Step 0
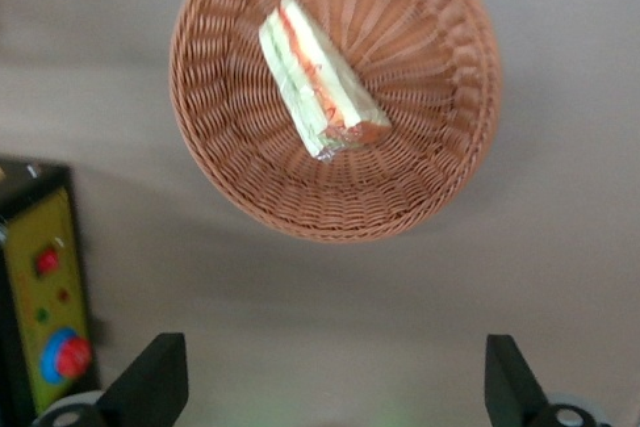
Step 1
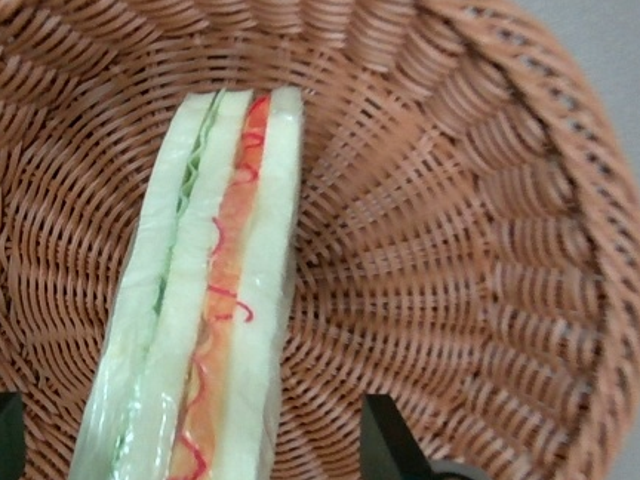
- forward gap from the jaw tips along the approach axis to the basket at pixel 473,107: 53 mm
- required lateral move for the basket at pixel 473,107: right
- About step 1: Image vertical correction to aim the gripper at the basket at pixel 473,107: up
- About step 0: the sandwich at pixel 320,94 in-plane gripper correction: 32 mm to the left; 78 mm up
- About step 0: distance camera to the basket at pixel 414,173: 513 mm
